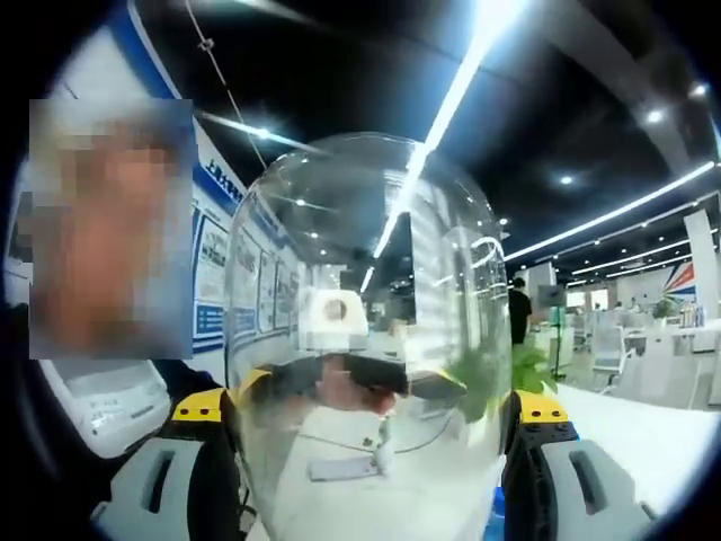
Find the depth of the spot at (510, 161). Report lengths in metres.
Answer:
About 2.172 metres from the camera.
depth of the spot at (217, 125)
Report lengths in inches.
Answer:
Maybe 60.5 inches.
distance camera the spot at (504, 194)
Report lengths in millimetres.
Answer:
Close to 2772 millimetres.
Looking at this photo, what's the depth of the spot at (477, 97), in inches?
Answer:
Estimated at 58.7 inches.
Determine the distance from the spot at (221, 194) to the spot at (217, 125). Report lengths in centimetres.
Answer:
The distance is about 71.1 centimetres.
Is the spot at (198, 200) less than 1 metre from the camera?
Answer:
nope
